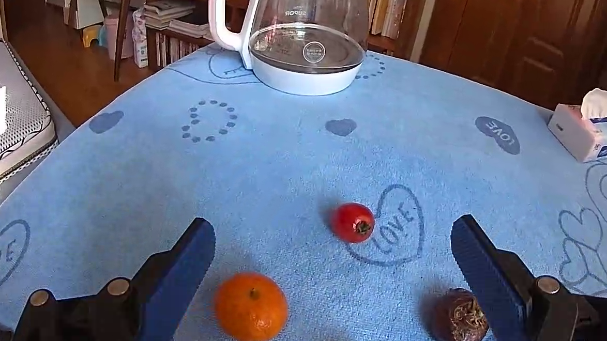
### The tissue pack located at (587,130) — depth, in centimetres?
roughly 35.7 cm

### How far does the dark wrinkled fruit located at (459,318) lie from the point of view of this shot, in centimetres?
roughly 15.9 cm

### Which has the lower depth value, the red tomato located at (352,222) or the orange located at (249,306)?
the orange

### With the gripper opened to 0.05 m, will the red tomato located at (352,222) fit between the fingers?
yes

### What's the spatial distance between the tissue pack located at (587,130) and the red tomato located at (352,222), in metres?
roughly 0.394 m

